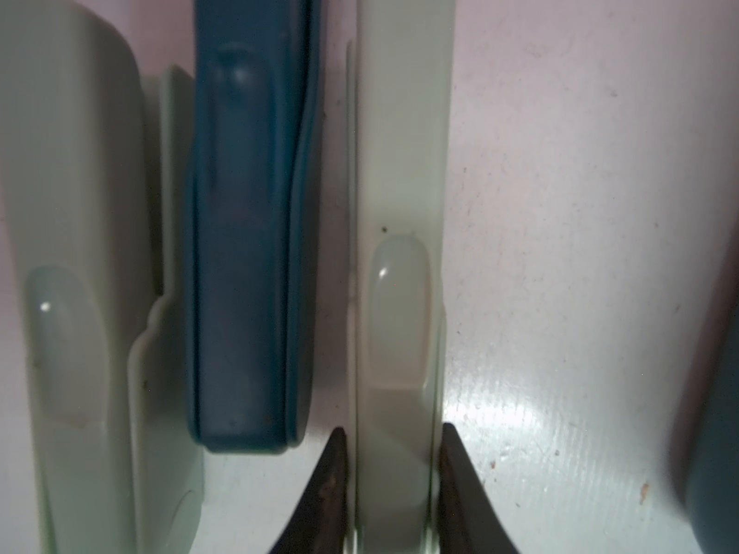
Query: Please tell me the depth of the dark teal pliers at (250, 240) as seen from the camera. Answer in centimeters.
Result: About 7.1cm
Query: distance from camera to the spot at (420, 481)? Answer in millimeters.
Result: About 71mm
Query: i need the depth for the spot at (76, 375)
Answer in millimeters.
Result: About 73mm
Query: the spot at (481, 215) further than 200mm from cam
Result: No
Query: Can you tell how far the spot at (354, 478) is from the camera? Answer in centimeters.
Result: About 7.2cm
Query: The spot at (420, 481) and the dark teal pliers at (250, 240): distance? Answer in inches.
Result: About 2.5in
